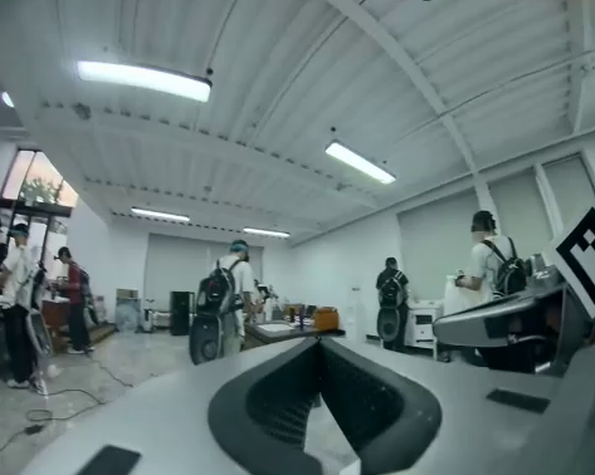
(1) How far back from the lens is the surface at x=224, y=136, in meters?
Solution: About 2.18 meters
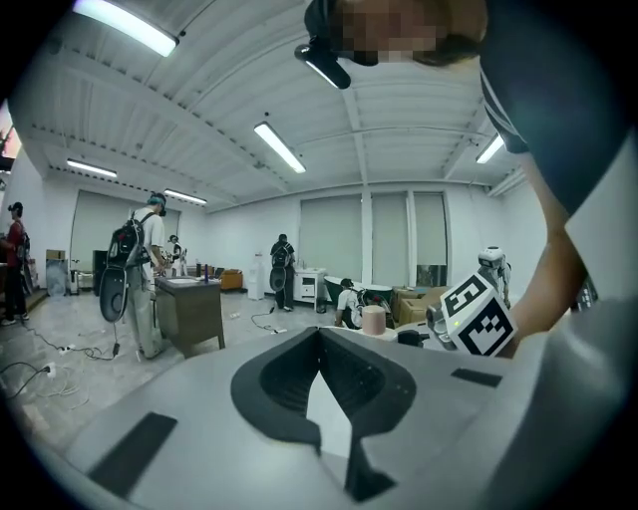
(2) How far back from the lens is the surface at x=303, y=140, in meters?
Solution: About 2.09 meters
